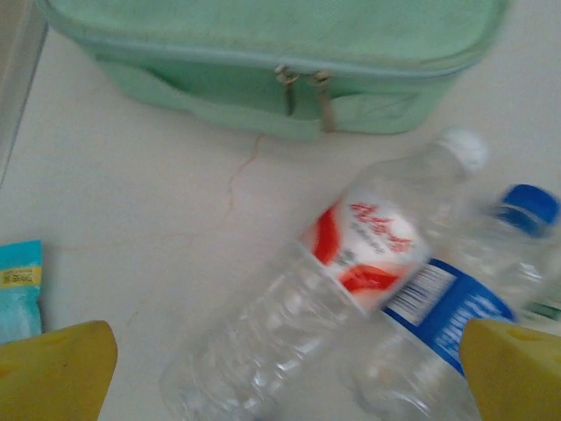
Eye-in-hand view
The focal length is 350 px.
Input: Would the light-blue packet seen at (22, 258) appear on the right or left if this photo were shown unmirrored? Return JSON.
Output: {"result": "left"}
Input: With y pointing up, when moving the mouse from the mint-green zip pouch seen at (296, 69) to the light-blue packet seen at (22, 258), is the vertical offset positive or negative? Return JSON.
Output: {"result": "negative"}
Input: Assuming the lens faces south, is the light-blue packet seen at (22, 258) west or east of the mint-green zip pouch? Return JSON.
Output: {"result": "east"}
